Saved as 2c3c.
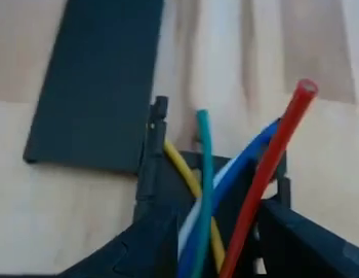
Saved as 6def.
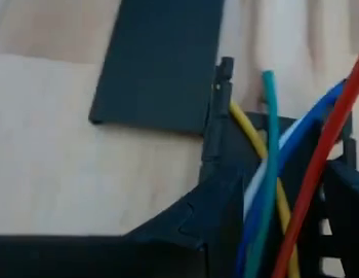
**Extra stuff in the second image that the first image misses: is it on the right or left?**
left

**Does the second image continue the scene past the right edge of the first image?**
no

